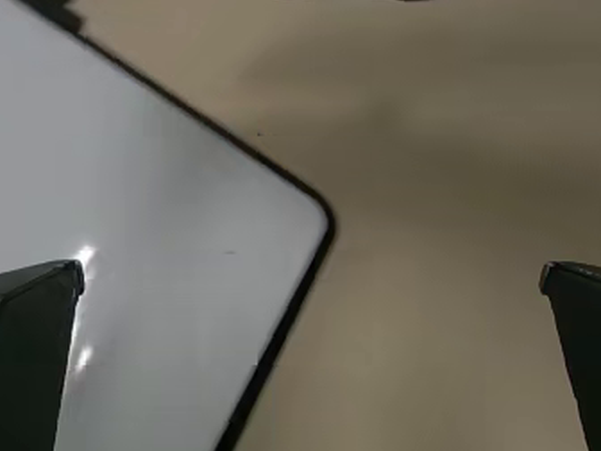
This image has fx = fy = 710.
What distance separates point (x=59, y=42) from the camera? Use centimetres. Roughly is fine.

~23cm.

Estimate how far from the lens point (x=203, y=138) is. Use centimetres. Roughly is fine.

~24cm.

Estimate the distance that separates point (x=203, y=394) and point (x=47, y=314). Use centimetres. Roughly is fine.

~10cm.

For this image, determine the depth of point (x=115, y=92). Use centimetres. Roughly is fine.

~23cm.

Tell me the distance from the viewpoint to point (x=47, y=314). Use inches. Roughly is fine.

~3in.

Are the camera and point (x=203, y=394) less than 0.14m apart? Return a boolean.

False

